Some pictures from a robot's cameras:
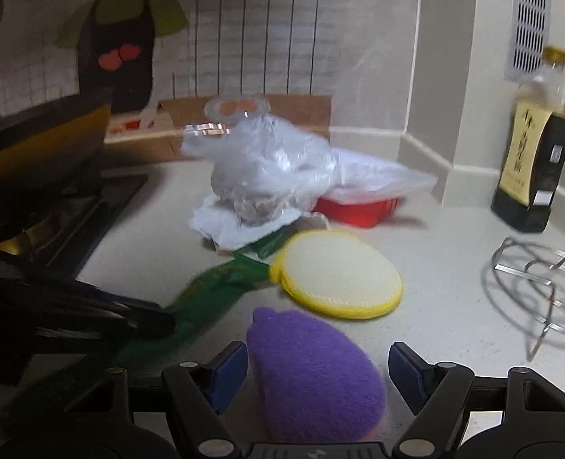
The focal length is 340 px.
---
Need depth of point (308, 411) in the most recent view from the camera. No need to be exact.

roughly 16 centimetres

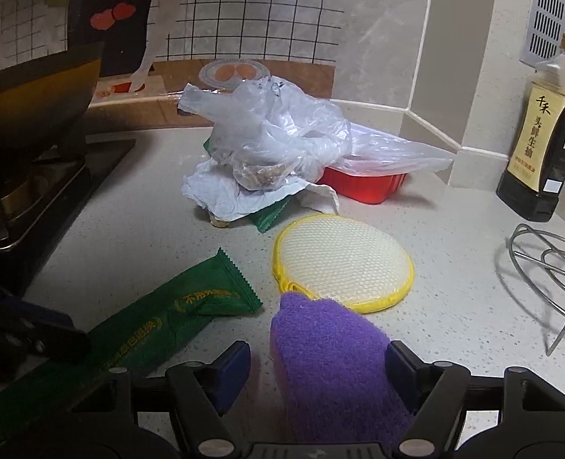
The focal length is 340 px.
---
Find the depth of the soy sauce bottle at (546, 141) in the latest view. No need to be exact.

roughly 33 centimetres

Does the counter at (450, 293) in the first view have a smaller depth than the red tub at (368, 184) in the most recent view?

yes

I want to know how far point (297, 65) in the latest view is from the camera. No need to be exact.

roughly 53 centimetres

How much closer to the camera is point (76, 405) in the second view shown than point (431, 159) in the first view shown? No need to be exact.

43 centimetres

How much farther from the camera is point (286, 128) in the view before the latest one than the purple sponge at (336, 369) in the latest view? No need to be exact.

21 centimetres

